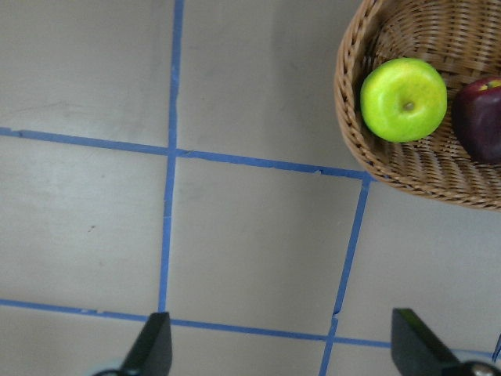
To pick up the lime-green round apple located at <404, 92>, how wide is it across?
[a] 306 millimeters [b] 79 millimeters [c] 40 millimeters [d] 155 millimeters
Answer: b
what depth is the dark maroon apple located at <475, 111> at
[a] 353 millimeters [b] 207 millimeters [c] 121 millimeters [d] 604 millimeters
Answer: a
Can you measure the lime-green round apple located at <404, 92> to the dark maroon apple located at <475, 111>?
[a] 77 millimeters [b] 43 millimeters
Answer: a
